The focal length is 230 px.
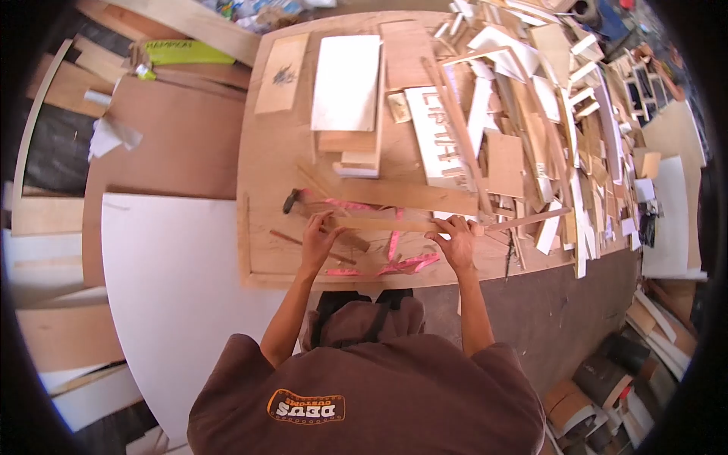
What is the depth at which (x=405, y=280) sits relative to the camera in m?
0.686

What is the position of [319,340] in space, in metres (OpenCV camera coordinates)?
(-0.098, 0.287, 0.493)

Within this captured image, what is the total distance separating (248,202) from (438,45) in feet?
3.250

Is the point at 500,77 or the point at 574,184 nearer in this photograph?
the point at 574,184

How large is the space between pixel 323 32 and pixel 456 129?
0.727m

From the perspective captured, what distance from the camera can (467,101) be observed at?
0.703 metres

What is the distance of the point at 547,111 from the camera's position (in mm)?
529

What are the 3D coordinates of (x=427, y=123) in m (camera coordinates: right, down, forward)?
(0.216, -0.315, 0.698)

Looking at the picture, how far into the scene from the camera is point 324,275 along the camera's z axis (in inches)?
28.91

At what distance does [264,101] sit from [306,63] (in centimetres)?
22.9

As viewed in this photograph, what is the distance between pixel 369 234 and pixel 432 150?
13.11 inches

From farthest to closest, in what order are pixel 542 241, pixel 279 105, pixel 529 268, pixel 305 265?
pixel 279 105
pixel 529 268
pixel 542 241
pixel 305 265

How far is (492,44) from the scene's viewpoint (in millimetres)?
582

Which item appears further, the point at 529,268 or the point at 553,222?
the point at 529,268

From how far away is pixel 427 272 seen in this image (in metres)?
0.686

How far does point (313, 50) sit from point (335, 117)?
40.0 centimetres

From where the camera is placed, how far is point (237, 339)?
0.266 metres

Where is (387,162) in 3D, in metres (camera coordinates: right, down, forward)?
(0.083, -0.179, 0.715)

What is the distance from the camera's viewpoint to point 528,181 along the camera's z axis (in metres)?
0.606

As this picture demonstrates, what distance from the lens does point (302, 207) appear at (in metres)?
0.735

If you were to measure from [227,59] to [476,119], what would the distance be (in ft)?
5.248

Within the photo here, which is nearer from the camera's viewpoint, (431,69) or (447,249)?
(447,249)

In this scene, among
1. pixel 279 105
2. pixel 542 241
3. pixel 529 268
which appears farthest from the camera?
pixel 279 105
